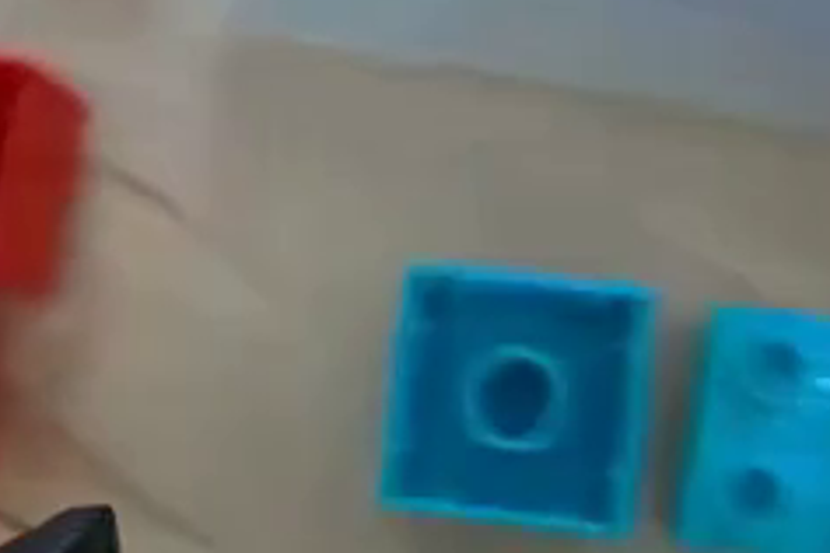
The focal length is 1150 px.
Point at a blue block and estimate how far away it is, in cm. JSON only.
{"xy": [520, 355], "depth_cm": 14.9}
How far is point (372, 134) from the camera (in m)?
0.175
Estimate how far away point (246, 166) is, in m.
0.177
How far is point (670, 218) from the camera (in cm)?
16.8
